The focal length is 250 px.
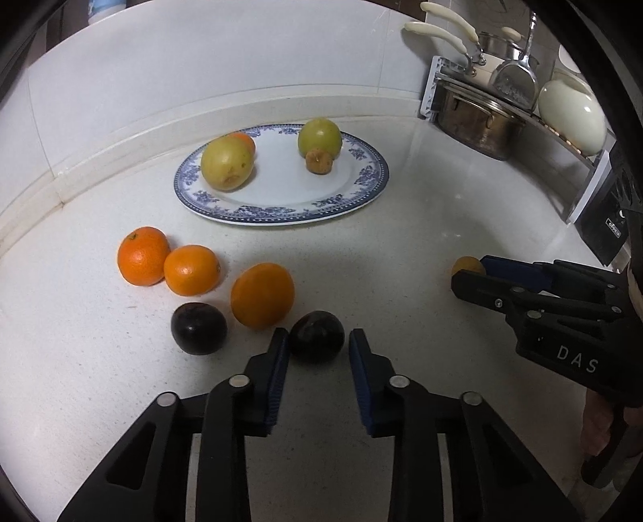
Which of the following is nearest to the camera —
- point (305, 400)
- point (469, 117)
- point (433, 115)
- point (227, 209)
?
point (305, 400)

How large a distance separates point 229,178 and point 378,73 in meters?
0.388

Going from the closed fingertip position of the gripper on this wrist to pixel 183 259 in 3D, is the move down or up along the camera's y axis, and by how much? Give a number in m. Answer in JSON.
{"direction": "up", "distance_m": 0.042}

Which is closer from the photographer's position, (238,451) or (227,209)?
(238,451)

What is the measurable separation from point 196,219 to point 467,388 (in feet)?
0.747

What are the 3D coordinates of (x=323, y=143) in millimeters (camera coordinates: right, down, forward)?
(5, -131, 226)

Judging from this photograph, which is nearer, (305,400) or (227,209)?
(305,400)

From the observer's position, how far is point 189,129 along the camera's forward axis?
266 millimetres

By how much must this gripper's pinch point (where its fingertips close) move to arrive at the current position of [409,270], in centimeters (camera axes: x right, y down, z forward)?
(6.3, -3.6, 3.1)

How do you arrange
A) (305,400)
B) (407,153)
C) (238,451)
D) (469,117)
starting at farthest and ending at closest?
(469,117) > (407,153) > (305,400) > (238,451)

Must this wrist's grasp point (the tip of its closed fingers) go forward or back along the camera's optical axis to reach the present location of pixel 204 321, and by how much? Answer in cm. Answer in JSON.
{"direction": "back", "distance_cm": 2.4}

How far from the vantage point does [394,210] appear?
8.06 inches

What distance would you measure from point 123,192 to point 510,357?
39.8 centimetres

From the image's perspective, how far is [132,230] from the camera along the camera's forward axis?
172 millimetres

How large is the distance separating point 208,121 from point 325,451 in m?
0.381

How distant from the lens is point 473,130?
0.345m

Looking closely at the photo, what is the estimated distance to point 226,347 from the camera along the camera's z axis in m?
0.121

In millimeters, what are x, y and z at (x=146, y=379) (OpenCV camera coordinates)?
(-94, 59, 102)

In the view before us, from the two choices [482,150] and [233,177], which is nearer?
[233,177]

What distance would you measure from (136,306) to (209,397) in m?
0.108

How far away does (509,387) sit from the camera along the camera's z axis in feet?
0.355

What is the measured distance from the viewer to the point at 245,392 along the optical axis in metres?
0.071

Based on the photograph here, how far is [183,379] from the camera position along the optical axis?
0.348ft

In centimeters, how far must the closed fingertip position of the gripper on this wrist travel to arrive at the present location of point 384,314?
4.1

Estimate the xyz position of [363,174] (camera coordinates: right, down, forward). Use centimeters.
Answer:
(4.4, -9.5, 22.3)

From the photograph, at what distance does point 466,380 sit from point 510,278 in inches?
2.97

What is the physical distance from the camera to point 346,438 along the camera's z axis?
9.6 cm
